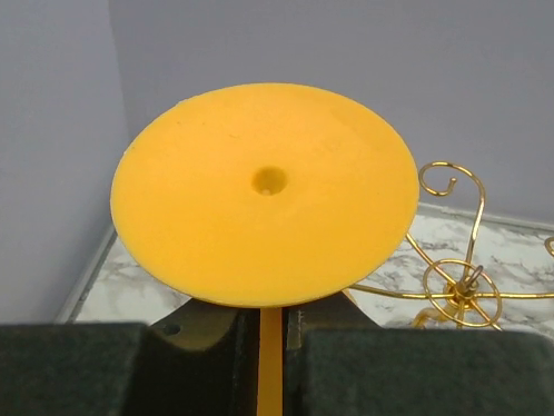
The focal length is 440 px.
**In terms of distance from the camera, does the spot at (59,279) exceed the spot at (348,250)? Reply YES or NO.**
YES

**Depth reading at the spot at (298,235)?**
9.1 cm

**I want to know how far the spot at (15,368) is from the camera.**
3.3 cm

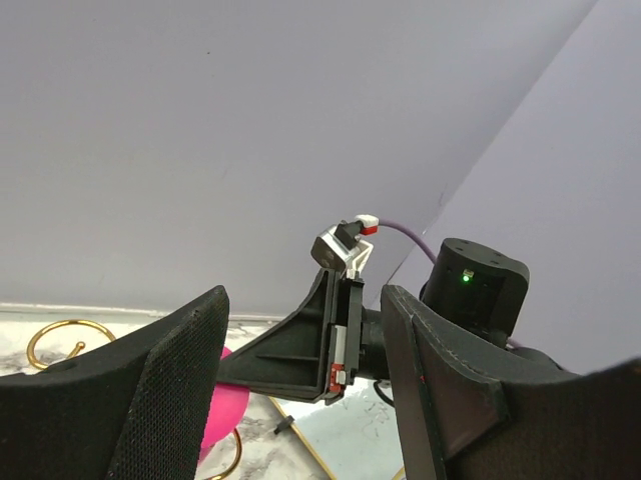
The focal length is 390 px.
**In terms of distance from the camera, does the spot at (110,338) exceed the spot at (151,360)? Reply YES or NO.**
YES

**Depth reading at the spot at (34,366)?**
57.2 cm

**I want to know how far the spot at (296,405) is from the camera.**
70.6 cm

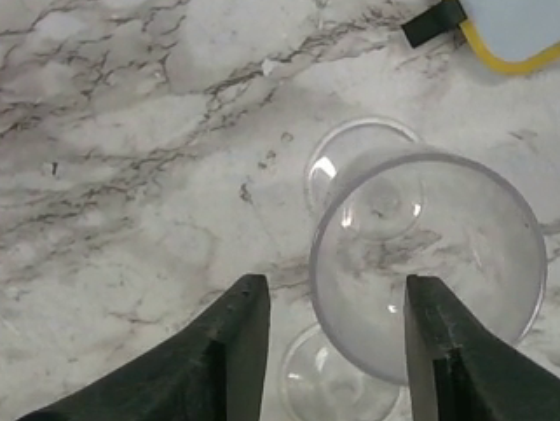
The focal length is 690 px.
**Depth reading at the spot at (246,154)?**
35.9 cm

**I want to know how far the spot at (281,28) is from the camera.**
34.9 cm

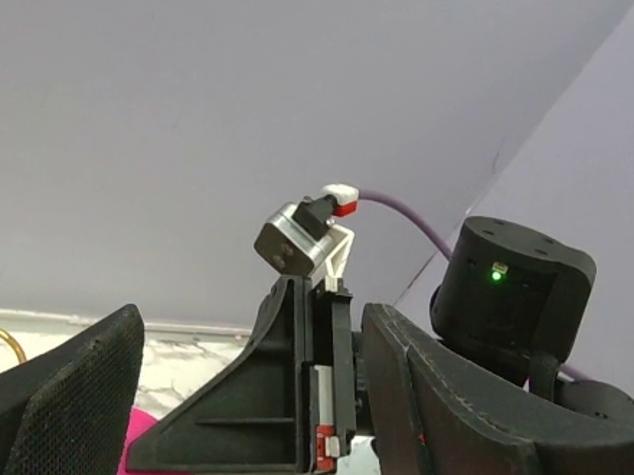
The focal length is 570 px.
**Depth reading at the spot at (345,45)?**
66.6 cm

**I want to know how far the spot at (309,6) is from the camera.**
61.4 cm

